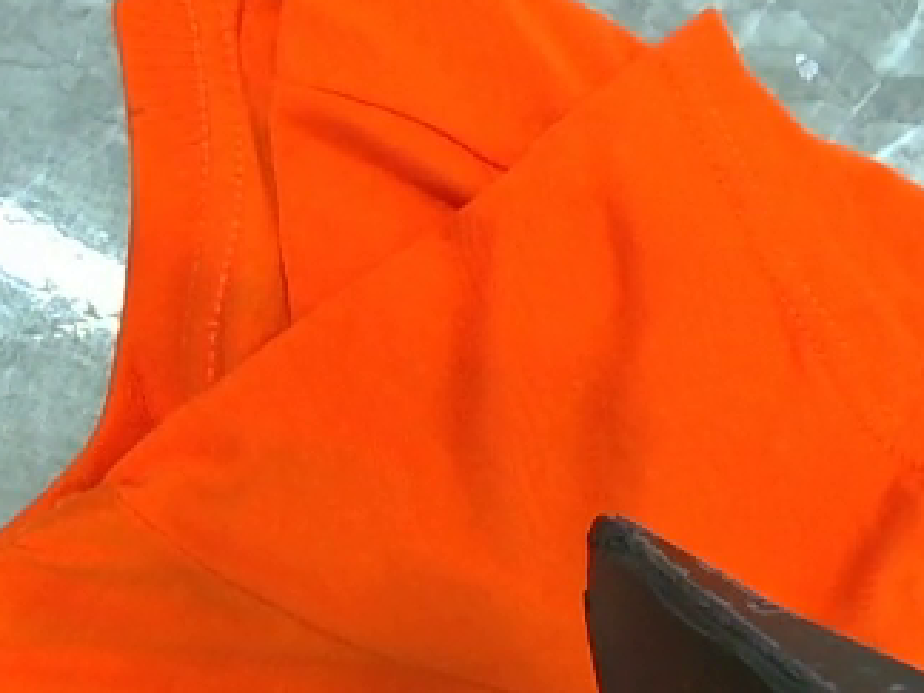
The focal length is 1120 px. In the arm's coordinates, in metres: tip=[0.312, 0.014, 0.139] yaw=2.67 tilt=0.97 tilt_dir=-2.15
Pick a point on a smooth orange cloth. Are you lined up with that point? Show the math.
Smooth orange cloth: pixel (497, 269)
Spot straight below the gripper: (212, 520)
Error right in the picture: about 0.069 m
Error up in the picture: about 0.061 m
Picture right, in the arm's axes = (cos(yaw), sin(yaw)) = (cos(2.67), sin(2.67)) = (-0.891, 0.454)
Picture up, in the arm's axes = (-sin(yaw), cos(yaw)) = (-0.454, -0.891)
Move = error right * picture right + error up * picture up = 0.069 * (-0.891, 0.454) + 0.061 * (-0.454, -0.891) = (-0.089, -0.023) m
New position = tip + move = (0.312, 0.014) + (-0.089, -0.023) = (0.223, -0.009) m
Length of the move = sqrt((-0.089)^2 + (-0.023)^2) = 0.092 m
Lined up (within 0.02 m)? 0.092 >= 0.02, so no
